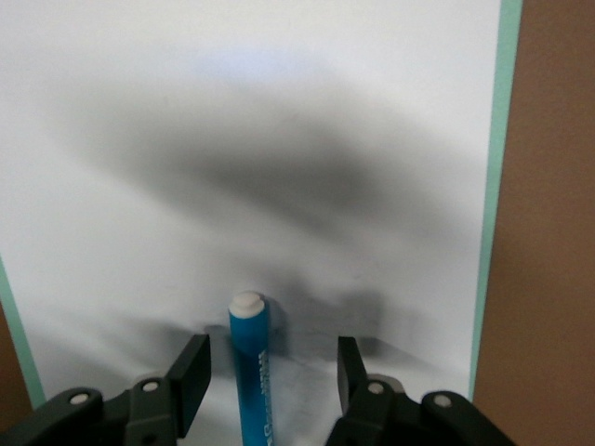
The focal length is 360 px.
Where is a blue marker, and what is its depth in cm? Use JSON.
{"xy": [248, 367], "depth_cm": 15.7}
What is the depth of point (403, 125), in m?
0.14
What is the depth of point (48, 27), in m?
0.13
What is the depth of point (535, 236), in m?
0.15
